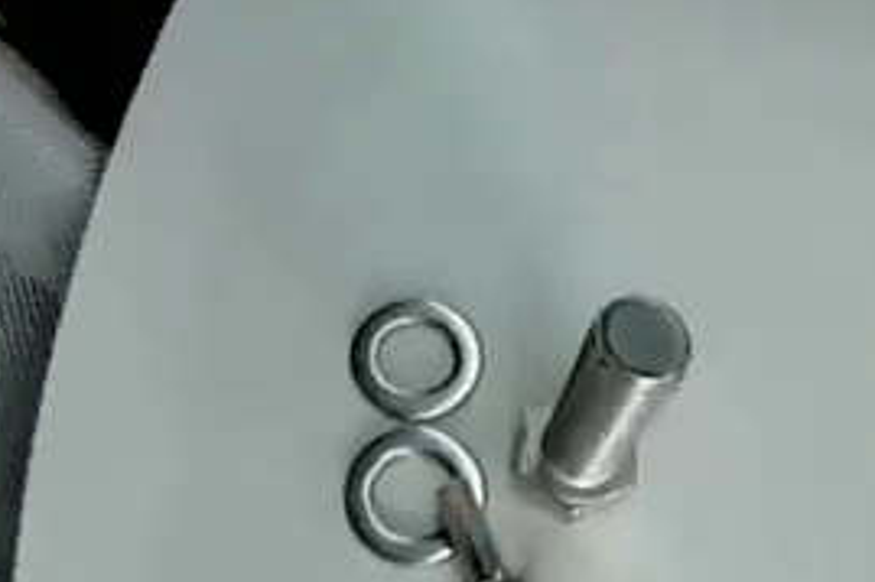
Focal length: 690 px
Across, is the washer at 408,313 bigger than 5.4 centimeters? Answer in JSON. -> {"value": false}
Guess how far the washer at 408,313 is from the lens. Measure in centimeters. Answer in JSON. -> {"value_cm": 19.7}
